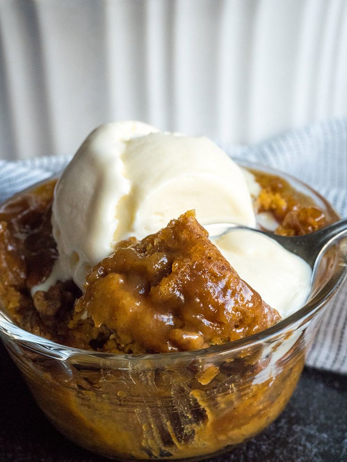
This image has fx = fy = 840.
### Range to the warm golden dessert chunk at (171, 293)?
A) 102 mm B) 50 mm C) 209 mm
C

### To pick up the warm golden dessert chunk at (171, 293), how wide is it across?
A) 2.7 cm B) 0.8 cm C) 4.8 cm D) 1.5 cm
C

